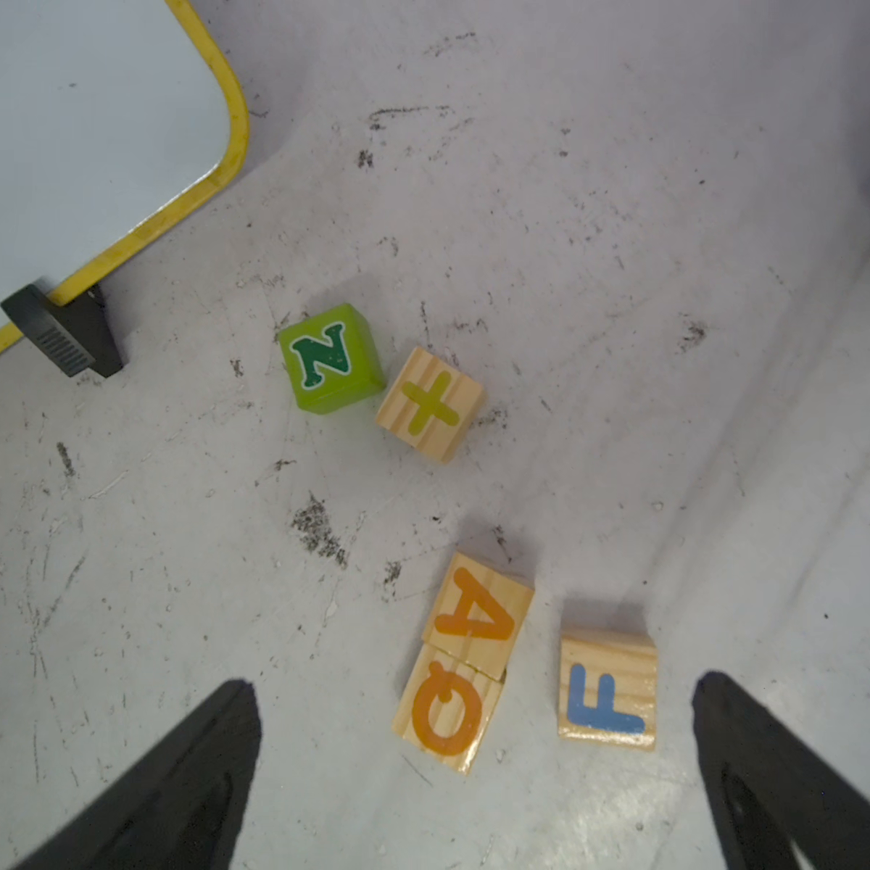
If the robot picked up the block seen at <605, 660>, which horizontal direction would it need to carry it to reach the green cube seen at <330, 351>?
left
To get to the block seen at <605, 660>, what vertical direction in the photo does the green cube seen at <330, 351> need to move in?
down
